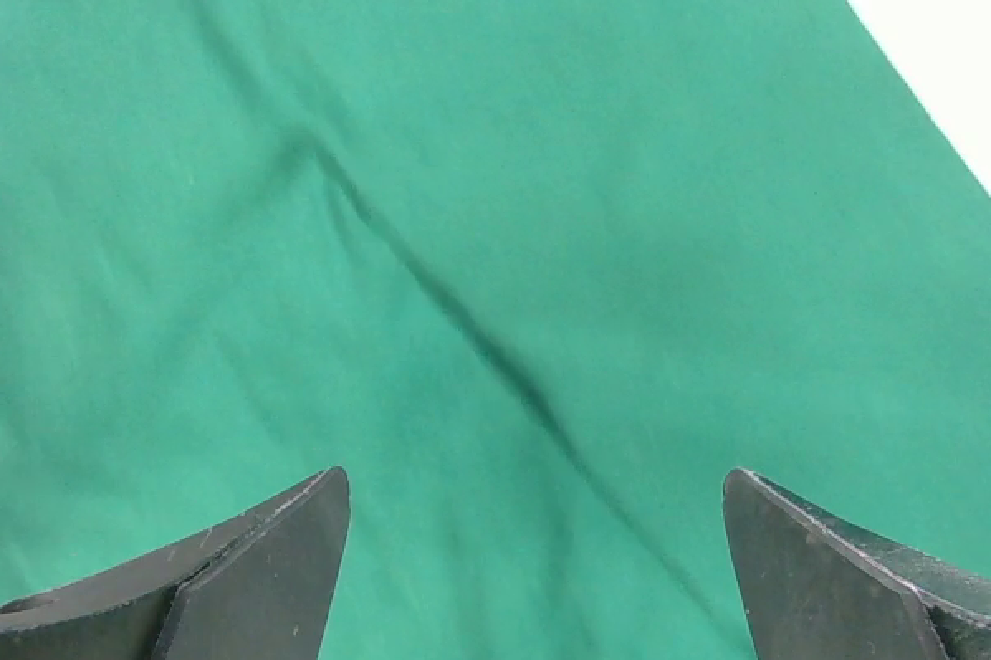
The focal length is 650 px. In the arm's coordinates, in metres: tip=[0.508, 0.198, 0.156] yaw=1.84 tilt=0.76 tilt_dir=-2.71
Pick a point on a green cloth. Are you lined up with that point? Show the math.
Green cloth: pixel (536, 263)
Spot straight below the gripper: (584, 410)
Error right in the picture ≈ -0.020 m
Error up in the picture ≈ 0.062 m
Picture right, in the arm's axes = (cos(yaw), sin(yaw)) = (cos(1.84), sin(1.84)) = (-0.266, 0.964)
Picture up, in the arm's axes = (-sin(yaw), cos(yaw)) = (-0.964, -0.266)
Move = error right × picture right + error up × picture up = -0.020 × (-0.266, 0.964) + 0.062 × (-0.964, -0.266) = (-0.054, -0.036) m
Goal = tip + move = (0.508, 0.198) + (-0.054, -0.036) = (0.454, 0.162) m
Distance to move = √((-0.054)² + (-0.036)²) = 0.065 m
Lined up (within 0.02 m)? 0.065 ≥ 0.02, so no
